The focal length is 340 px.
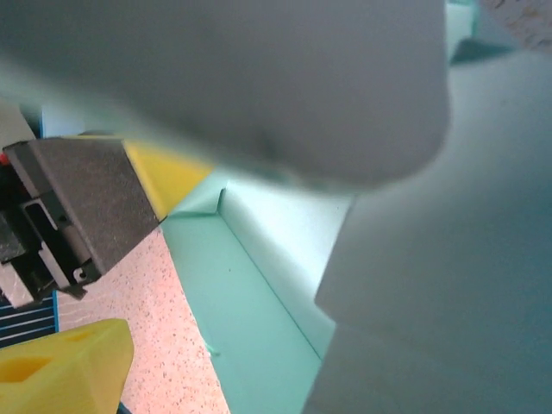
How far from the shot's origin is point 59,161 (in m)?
0.13

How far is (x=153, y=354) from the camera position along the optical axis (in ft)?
0.99

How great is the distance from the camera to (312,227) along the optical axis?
6.33 inches

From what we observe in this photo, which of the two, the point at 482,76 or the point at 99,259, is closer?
the point at 482,76

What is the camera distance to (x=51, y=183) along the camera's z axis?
0.13 meters

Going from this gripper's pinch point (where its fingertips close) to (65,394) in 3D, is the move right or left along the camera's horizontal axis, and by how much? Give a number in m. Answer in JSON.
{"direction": "left", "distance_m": 0.044}

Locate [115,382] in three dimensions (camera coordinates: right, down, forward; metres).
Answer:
(-0.042, 0.044, 0.086)

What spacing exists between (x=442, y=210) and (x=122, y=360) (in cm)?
11.0

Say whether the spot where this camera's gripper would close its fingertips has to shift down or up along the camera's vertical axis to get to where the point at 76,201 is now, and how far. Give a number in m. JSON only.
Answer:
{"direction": "up", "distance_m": 0.038}

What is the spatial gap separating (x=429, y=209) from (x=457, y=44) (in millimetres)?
56

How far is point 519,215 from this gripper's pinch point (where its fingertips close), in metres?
0.08

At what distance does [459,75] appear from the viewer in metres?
0.11

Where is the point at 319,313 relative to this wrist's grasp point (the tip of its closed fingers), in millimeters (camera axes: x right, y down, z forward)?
(19, 15, 68)

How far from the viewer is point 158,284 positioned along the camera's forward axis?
0.28m

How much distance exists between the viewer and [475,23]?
0.11m

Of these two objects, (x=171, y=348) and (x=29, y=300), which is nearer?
(x=29, y=300)

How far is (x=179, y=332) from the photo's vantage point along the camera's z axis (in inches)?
10.29

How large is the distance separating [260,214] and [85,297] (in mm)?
376

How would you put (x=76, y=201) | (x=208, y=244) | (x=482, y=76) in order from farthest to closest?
1. (x=208, y=244)
2. (x=76, y=201)
3. (x=482, y=76)

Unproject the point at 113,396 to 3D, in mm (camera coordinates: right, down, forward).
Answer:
(-42, 47, 85)

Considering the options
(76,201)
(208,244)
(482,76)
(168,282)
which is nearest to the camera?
(482,76)

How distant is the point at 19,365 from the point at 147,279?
0.24 m

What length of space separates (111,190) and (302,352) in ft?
0.39

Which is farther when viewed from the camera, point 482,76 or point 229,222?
point 229,222

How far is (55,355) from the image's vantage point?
70mm

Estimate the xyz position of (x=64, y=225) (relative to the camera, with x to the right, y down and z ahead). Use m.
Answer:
(-0.089, 0.006, 0.140)

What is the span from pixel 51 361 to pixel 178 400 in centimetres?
24.1
